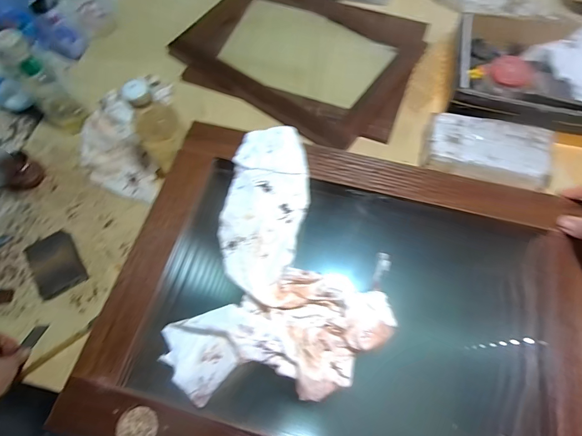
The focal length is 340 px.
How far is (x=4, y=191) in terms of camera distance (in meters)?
0.643

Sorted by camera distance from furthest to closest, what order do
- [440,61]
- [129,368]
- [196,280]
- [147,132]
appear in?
[440,61], [147,132], [196,280], [129,368]

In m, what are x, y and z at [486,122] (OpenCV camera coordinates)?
(0.358, -0.175, 0.624)

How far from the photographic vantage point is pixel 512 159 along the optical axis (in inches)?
23.20

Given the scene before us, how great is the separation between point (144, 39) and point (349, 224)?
728 millimetres

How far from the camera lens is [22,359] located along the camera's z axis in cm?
52.4

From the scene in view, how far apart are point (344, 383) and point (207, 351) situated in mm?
123

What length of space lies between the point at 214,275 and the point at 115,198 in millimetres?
285

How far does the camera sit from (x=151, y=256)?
1.185 feet

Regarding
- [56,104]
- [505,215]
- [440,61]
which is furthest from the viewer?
[440,61]

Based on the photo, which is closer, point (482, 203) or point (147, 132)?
point (482, 203)

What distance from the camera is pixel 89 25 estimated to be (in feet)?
2.662

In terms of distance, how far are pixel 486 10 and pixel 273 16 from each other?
0.492m

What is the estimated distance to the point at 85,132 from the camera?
652mm

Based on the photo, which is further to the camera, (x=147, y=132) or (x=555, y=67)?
(x=555, y=67)

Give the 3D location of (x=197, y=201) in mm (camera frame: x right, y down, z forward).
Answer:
(-107, -19, 388)

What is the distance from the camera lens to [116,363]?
0.316m

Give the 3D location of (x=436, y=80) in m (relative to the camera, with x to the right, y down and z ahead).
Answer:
(0.318, -0.301, 0.743)

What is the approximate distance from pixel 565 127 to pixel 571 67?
0.143 meters

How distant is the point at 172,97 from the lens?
71.5 centimetres

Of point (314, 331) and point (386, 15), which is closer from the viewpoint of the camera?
point (314, 331)

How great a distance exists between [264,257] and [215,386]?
0.412 feet

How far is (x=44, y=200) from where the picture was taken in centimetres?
63.2
